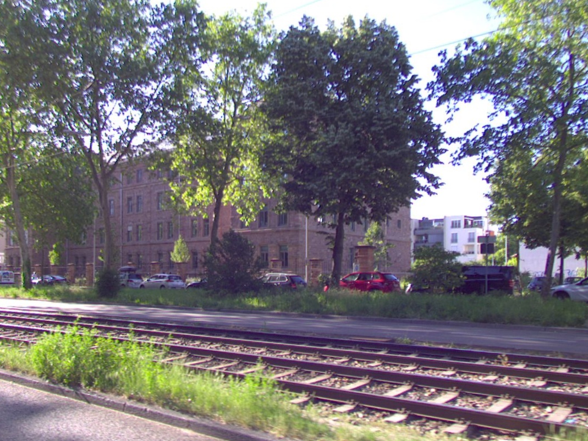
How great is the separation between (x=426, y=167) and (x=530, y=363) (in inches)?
794

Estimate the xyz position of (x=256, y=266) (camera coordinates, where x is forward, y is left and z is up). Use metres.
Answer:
(29.79, 2.08, -2.48)

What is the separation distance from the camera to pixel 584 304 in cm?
2107

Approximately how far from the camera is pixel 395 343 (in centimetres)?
1208

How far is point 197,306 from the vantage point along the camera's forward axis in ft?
84.9

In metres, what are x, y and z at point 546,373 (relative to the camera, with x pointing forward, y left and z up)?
(9.32, -4.21, -2.49)

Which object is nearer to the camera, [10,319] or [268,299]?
[10,319]

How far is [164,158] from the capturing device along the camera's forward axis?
33844mm

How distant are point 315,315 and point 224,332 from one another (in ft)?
23.2

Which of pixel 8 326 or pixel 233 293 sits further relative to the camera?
pixel 233 293

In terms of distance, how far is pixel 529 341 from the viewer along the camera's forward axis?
45.8 ft

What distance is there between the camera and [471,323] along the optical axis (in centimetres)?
1792

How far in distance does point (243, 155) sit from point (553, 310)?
17852 millimetres

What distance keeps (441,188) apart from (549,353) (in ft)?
62.1

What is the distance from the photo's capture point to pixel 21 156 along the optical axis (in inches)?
1483

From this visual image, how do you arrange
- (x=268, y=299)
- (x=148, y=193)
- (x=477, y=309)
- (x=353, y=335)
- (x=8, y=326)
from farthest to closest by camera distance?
(x=148, y=193) > (x=268, y=299) > (x=477, y=309) > (x=8, y=326) > (x=353, y=335)

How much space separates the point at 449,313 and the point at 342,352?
322 inches

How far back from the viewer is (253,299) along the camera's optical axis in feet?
86.8

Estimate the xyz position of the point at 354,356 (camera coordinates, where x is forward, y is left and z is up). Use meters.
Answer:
(11.20, -1.24, -2.72)

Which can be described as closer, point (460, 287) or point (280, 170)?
point (460, 287)

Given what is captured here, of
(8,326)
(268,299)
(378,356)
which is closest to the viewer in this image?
(378,356)

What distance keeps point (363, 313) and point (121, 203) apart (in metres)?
60.3

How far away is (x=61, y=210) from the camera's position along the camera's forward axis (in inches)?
1637
